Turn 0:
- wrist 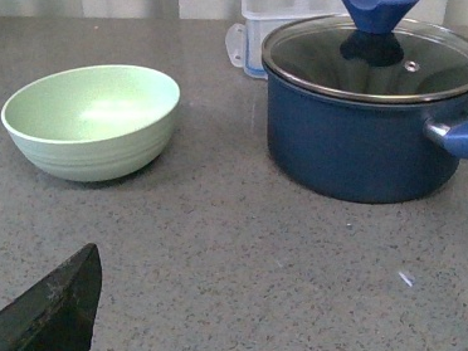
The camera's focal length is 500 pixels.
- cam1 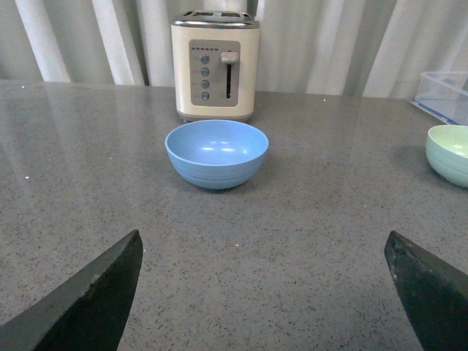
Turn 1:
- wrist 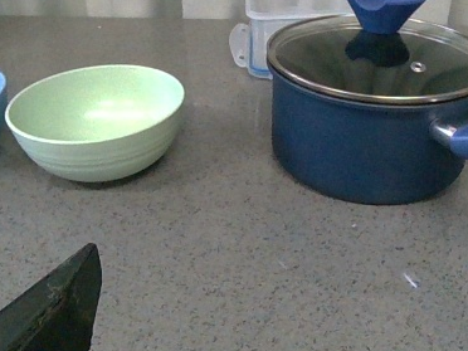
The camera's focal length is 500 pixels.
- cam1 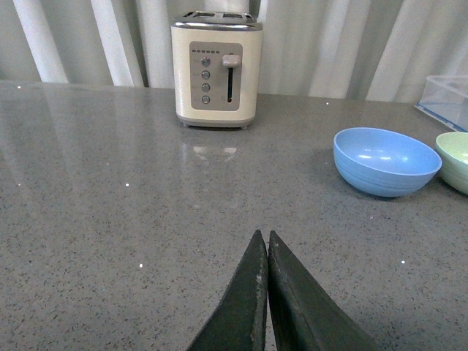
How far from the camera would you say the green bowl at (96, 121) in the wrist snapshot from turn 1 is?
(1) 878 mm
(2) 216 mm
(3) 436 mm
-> 3
